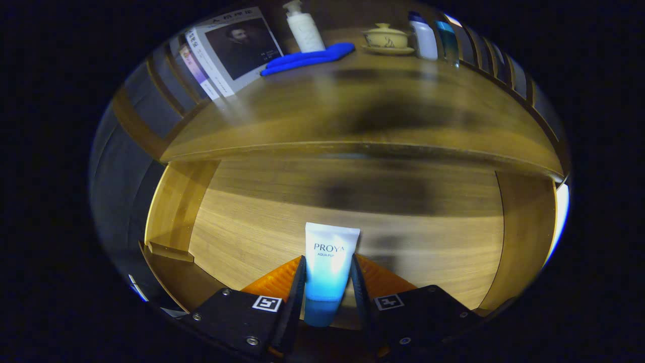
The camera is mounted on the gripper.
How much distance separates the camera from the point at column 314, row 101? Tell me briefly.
11.5 cm, roughly.
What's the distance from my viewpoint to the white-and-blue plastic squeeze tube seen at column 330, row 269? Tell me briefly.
12.2 cm from the camera.
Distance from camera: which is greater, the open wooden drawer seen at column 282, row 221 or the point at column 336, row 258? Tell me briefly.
The open wooden drawer seen at column 282, row 221 is deeper.
